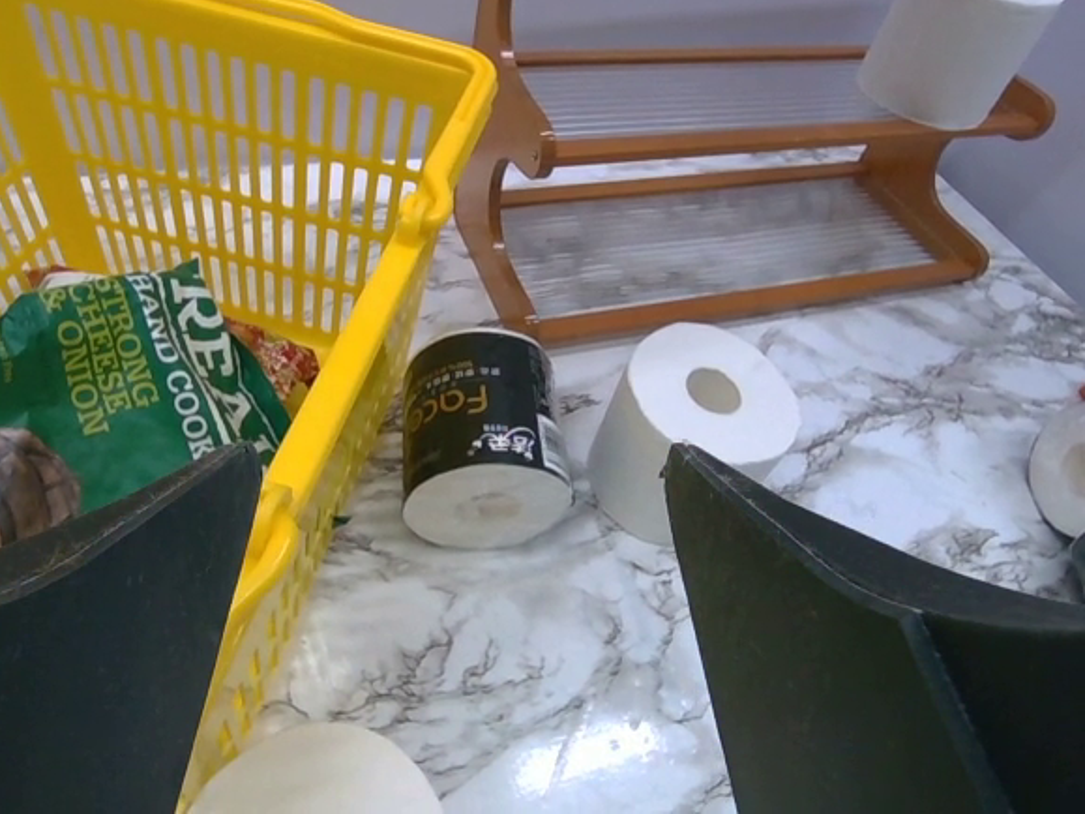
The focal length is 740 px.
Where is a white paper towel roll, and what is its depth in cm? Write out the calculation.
Location: (969, 15)
Edges: (892, 5), (1016, 70)
Size in the image = √((1016 − 892)² + (70 − 5)²) = 140 px
Physical size ≈ 11.1 cm
Distance from the camera = focal length × physical size ÷ size in the image = 740 × 11.1 ÷ 140 = 58.7 cm
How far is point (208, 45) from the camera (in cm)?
41.4
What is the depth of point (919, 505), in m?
0.55
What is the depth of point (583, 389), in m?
0.57
